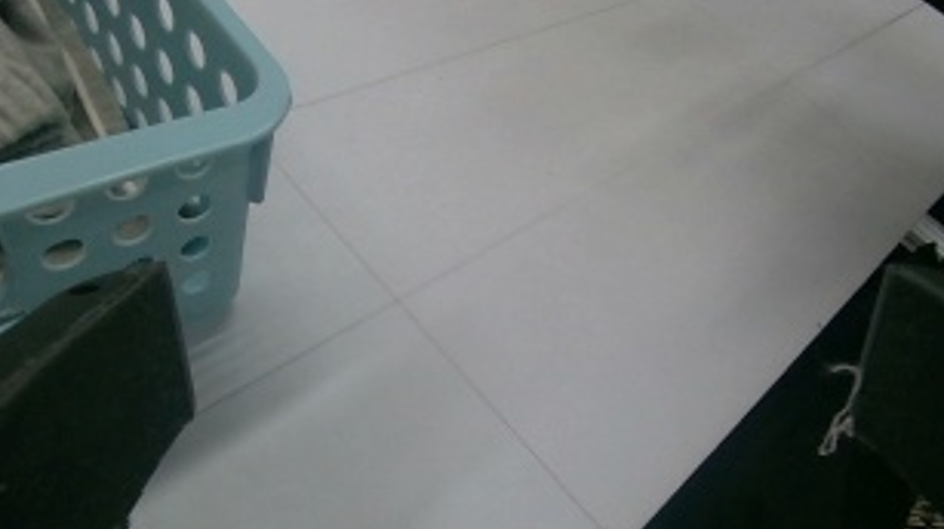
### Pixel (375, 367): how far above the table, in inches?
~0.0 inches

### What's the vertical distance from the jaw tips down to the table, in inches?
~3.9 inches

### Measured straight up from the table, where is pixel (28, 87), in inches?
~1.7 inches

